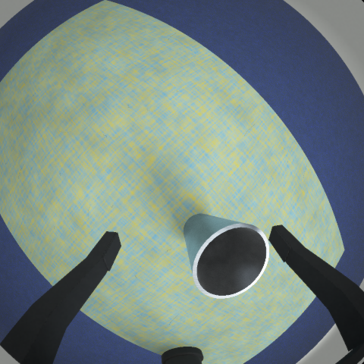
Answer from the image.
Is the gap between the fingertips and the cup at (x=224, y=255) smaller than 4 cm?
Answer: nope
